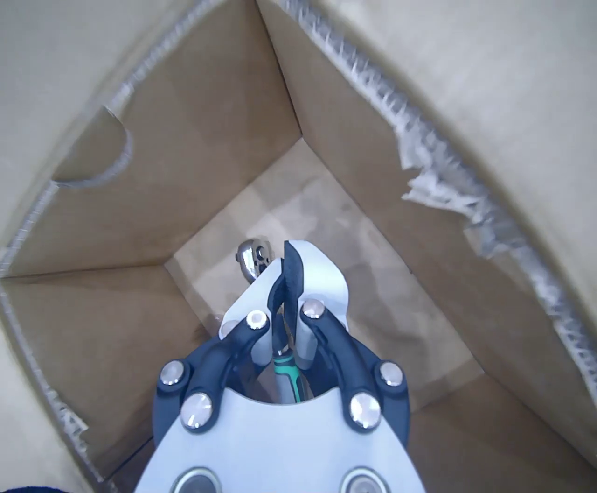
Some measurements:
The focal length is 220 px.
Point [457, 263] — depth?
It's roughly 4.5in from the lens.
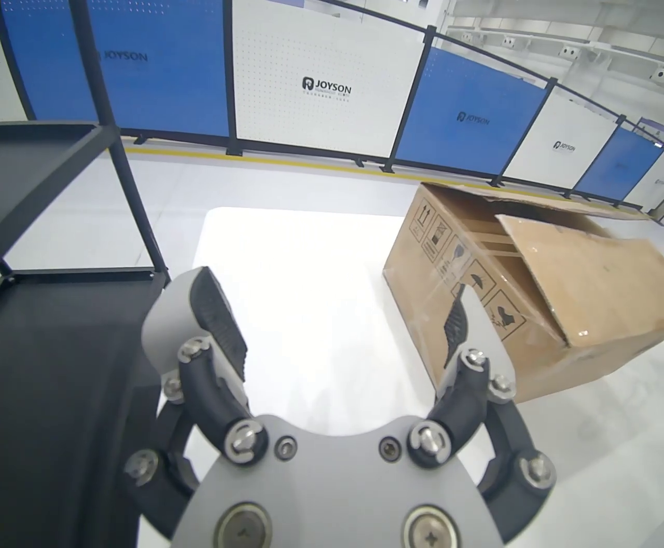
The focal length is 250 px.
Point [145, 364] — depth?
It's roughly 18.3in from the lens.
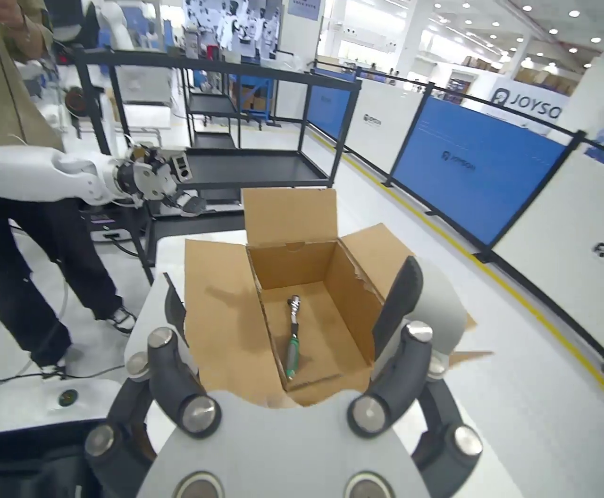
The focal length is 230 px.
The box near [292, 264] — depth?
It's roughly 22.8in from the lens.
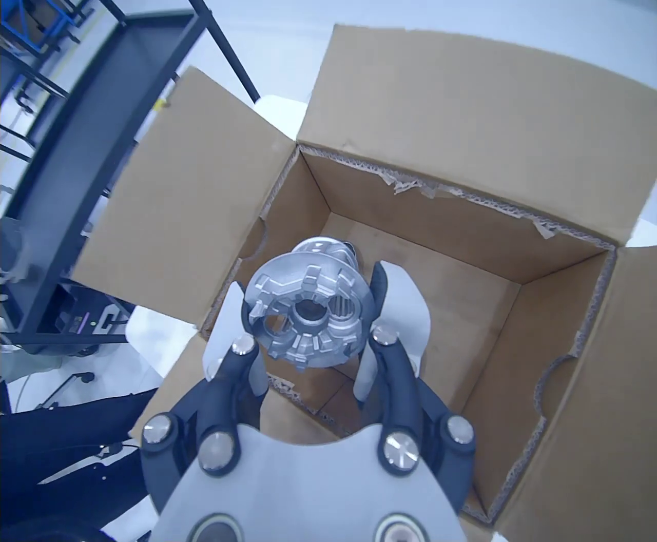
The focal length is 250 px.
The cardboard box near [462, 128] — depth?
It's roughly 8.0in from the lens.
